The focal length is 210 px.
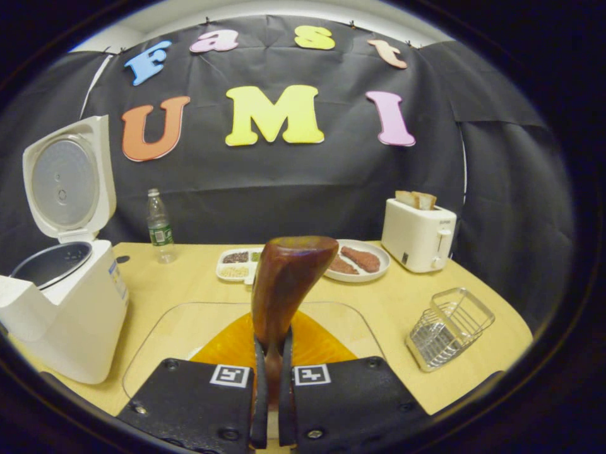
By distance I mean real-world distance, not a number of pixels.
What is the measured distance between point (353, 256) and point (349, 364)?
0.465 metres

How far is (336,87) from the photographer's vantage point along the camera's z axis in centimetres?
63.5

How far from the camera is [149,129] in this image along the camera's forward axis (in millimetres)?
506

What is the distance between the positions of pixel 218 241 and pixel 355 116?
2.508 feet

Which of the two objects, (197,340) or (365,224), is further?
(365,224)

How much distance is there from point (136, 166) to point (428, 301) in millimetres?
1006

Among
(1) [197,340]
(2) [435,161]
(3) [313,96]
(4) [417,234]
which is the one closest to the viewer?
(1) [197,340]

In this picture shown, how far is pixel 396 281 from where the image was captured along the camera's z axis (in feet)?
1.374

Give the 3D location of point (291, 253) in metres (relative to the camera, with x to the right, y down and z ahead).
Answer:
(-0.004, 0.011, 0.076)

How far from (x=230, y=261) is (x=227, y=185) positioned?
1.095ft

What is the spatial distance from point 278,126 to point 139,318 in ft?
2.487

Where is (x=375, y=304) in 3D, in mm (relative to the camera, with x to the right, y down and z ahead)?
(144, 164, 341)

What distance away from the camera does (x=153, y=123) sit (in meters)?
0.506

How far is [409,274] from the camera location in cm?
44.3

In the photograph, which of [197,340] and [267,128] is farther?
[267,128]

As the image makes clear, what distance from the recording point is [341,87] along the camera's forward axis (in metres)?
0.635

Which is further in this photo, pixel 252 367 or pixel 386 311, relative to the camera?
pixel 386 311

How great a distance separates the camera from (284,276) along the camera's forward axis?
0.076 meters

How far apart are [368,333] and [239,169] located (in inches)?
25.88

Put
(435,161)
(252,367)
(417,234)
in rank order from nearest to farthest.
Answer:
(252,367) < (417,234) < (435,161)

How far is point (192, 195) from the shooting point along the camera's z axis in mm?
634

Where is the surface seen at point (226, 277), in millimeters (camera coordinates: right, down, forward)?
(-162, 125, 400)

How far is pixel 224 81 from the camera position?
554 mm
